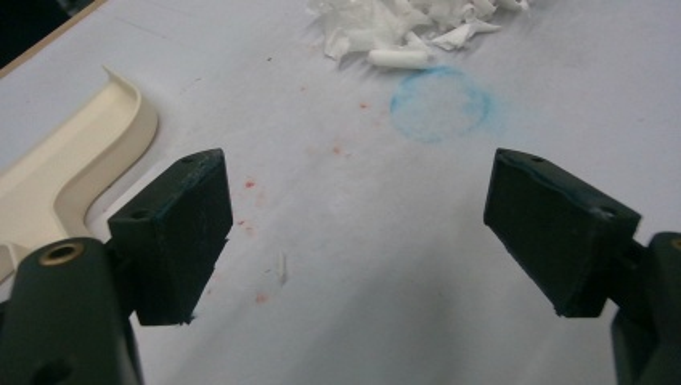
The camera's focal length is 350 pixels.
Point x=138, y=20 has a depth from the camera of 32cm.
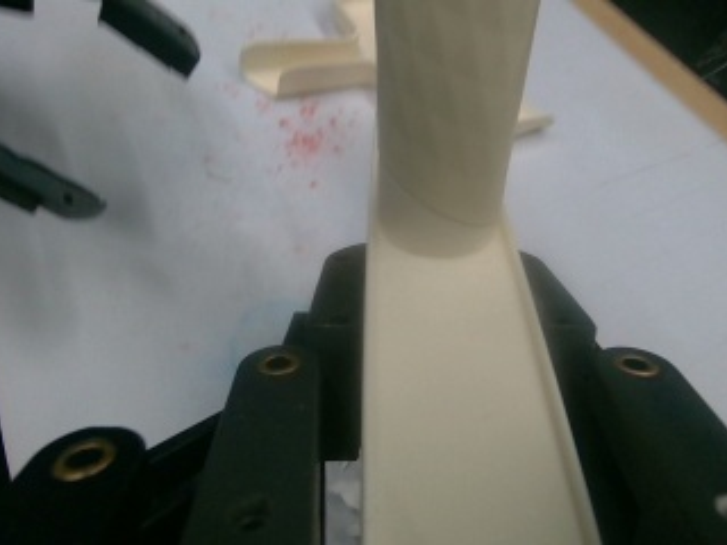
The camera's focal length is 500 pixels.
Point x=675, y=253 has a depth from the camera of 30cm.
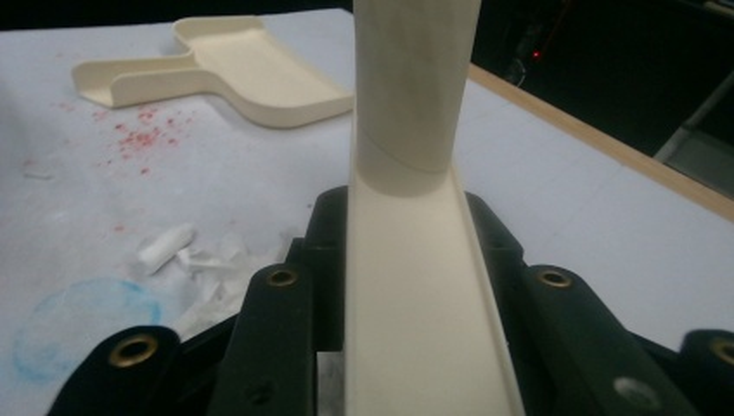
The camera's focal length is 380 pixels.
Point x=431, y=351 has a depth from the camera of 7cm.
